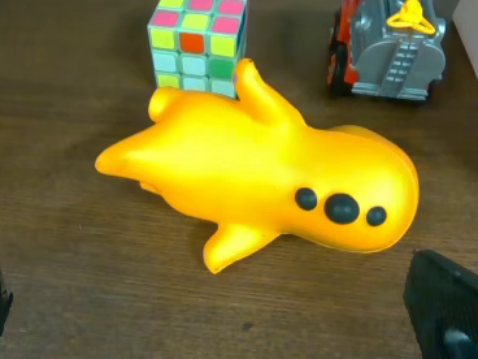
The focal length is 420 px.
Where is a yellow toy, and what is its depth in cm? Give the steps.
Pixel: (259, 174)
Endpoints: (165, 88), (351, 250)
Size in the image = √((351 − 165)² + (250 − 88)²) = 247 px
Actual size ≈ 12.1 cm
Distance = focal length × actual size / size in the image = 420 × 12.1 / 247 = 20.6 cm
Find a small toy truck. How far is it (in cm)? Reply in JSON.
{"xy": [389, 29], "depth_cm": 22.8}
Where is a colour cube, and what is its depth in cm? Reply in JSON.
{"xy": [199, 20], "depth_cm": 25.8}
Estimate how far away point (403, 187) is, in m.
0.18
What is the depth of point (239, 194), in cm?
19.3
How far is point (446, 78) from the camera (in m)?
0.30
